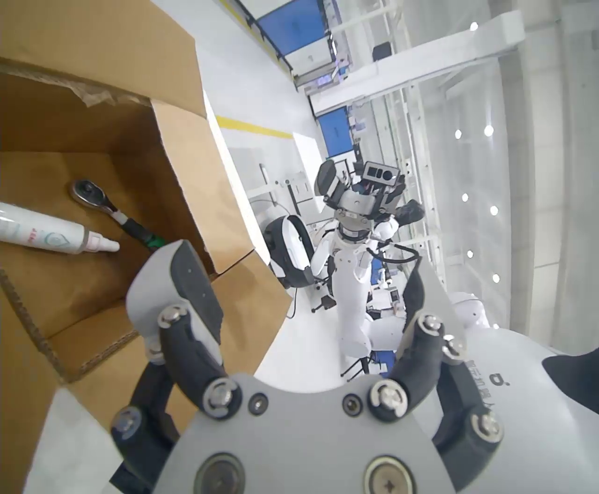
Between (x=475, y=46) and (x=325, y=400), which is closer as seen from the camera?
(x=325, y=400)

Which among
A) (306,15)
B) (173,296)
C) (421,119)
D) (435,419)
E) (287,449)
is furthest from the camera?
(421,119)

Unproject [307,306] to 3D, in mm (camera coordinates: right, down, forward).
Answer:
(28, 773, 2920)

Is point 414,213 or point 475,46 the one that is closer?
point 414,213

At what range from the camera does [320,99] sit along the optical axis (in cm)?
549.3

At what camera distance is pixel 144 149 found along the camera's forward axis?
0.358 m

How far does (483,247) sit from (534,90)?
3980 millimetres

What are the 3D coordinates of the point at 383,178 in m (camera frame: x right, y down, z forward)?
(0.144, -0.128, 0.415)

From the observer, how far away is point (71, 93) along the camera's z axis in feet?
0.627

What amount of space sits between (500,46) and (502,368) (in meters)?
6.844

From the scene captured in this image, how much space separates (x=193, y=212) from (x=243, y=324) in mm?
159

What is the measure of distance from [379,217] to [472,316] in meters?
0.301

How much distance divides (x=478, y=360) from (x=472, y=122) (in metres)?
7.265

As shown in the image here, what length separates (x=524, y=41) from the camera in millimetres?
3898

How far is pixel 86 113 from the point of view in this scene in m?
0.228

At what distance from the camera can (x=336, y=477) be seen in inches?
1.78

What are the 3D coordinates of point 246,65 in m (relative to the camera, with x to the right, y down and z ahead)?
(-0.768, -2.351, 2.786)

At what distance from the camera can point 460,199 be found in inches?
242.42

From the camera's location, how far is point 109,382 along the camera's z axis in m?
0.154

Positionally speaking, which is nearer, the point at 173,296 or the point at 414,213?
the point at 173,296

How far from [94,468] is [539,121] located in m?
7.592

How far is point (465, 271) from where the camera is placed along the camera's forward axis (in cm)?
655.4

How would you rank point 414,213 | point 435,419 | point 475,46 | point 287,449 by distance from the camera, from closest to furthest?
point 287,449, point 435,419, point 414,213, point 475,46
